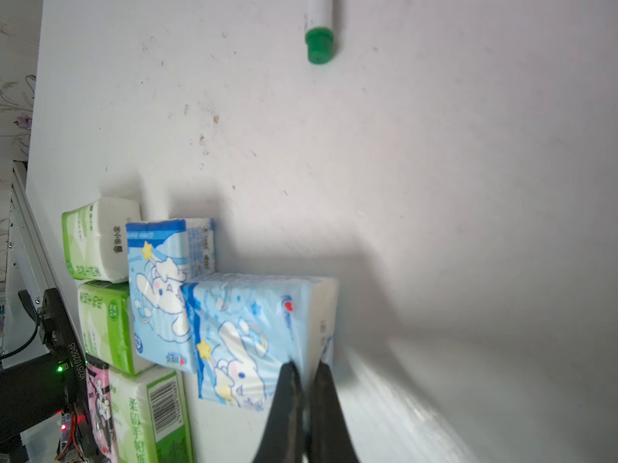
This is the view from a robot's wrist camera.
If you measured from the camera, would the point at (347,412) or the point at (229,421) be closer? the point at (347,412)
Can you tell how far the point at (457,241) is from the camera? roughly 81 millimetres
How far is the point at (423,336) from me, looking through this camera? roughly 90 millimetres
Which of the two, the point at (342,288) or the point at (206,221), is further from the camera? the point at (206,221)
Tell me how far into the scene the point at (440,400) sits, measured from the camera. roughly 90 millimetres
